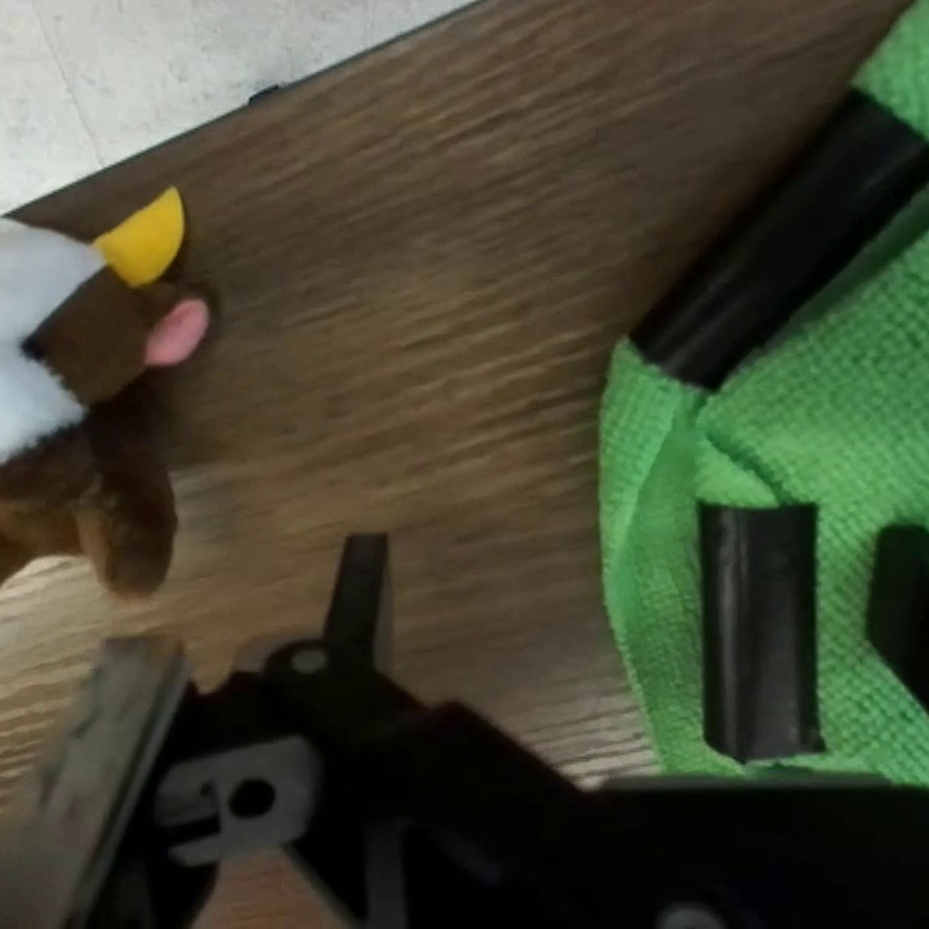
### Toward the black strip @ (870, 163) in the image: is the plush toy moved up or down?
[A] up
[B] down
A

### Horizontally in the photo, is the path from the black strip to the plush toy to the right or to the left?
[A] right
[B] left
B

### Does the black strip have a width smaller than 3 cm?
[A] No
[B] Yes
B

